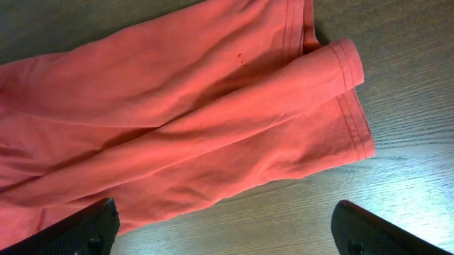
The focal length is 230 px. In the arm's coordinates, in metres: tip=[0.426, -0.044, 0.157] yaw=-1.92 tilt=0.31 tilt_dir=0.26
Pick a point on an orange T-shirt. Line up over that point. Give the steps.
Orange T-shirt: at (196, 108)
Spot straight below the gripper: (252, 134)
Gap right in the image: about -0.062 m
Gap up in the image: about 0.025 m
Image right, in the arm's axes = (cos(yaw), sin(yaw)) = (cos(-1.92), sin(-1.92)) = (-0.342, -0.940)
Image up, in the arm's axes = (-sin(yaw), cos(yaw)) = (0.940, -0.342)
Move = gap right * image right + gap up * image up = -0.062 * (-0.342, -0.940) + 0.025 * (0.940, -0.342) = (0.045, 0.050) m
Target = tip + move = (0.426, -0.044) + (0.045, 0.050) = (0.471, 0.006) m
Distance to move = sqrt(0.045^2 + 0.050^2) = 0.067 m
Already lined up (within 0.02 m)? 0.067 >= 0.02, so no
